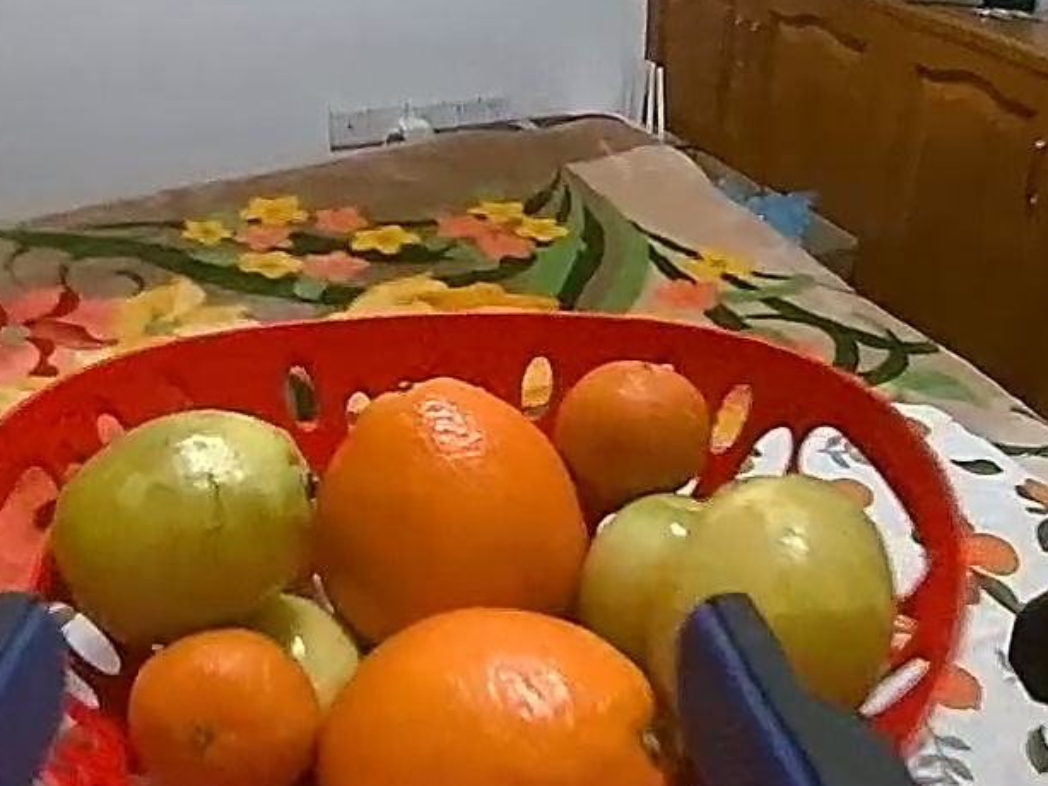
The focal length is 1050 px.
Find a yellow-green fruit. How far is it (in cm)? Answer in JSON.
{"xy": [180, 528], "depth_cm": 24.8}
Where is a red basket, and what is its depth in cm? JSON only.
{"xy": [313, 375], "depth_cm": 35.1}
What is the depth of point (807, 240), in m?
1.82
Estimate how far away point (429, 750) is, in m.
0.21
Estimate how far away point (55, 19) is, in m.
1.93
